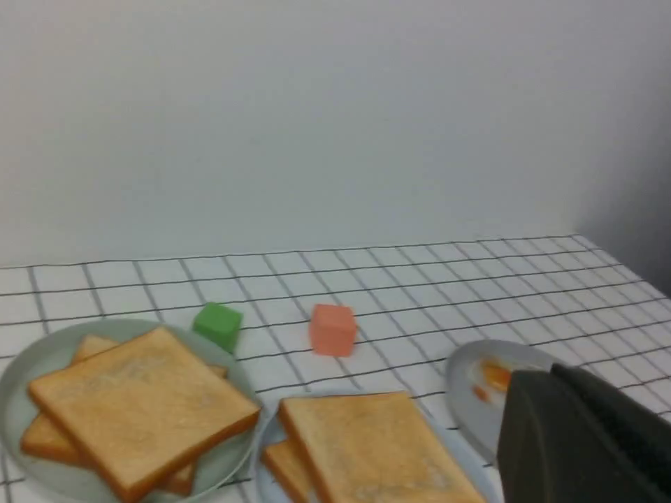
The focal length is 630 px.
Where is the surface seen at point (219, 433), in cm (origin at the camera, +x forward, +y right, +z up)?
(43.8, -8.1, -12.8)

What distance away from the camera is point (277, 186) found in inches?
26.68

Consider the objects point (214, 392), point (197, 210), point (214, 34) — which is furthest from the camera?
point (197, 210)

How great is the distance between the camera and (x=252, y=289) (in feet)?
2.215

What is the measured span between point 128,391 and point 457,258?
22.08 inches

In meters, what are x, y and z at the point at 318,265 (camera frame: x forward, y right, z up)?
(0.762, -0.021, -0.017)

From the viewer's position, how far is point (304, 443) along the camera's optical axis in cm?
44.4

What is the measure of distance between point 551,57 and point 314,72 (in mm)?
328

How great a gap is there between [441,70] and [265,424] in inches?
17.08

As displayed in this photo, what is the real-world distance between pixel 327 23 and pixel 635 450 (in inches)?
22.38

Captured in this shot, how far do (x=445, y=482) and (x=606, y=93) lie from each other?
625 millimetres

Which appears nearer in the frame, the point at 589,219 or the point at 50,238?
the point at 50,238

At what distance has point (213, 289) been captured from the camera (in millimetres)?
653

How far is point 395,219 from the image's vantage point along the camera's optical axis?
2.634 ft

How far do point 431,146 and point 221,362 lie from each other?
38.7cm

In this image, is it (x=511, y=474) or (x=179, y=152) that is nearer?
(x=511, y=474)

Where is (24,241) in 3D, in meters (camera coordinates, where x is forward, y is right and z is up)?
(0.566, -0.284, 0.009)

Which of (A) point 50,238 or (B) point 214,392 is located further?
(A) point 50,238

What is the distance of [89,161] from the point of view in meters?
0.556

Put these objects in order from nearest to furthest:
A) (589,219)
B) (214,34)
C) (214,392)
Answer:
(214,392) → (214,34) → (589,219)

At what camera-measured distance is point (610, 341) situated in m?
0.826

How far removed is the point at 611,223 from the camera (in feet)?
3.504

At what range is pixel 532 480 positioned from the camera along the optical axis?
9.8cm
